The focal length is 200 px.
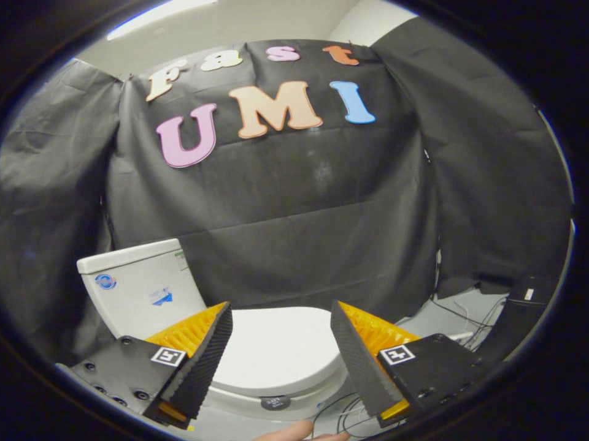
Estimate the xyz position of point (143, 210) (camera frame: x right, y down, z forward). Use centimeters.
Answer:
(-64.5, -5.8, 68.5)

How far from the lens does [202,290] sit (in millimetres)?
712

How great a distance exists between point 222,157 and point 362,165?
57.8 centimetres

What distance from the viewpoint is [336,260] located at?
78.1cm

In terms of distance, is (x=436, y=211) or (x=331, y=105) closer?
(x=331, y=105)

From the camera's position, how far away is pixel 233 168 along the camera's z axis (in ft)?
2.41

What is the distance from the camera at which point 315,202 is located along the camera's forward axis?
78.6 centimetres

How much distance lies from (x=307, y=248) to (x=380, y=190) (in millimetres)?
441

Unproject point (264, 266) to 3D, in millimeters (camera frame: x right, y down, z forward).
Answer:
(-114, 201, 749)

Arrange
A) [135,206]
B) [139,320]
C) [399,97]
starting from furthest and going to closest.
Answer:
[399,97] > [135,206] > [139,320]

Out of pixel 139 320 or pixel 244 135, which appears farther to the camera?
pixel 244 135

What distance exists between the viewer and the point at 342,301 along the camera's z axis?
2.467 ft

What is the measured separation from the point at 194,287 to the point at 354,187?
75.2 cm

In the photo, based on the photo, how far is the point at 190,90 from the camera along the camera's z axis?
0.67m

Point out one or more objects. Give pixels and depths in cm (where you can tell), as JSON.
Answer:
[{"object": "toilet lid", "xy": [278, 345]}, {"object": "white toilet tank", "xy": [137, 285], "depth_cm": 35.7}, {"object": "black cloth wall", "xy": [293, 208], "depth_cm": 77.4}, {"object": "pale floor", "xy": [435, 321], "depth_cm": 63.4}, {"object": "small dark round disc", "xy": [276, 402]}]

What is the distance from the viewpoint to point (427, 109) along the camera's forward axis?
814mm

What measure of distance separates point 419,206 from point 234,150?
0.88m

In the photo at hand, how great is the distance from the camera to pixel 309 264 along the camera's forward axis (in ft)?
2.52
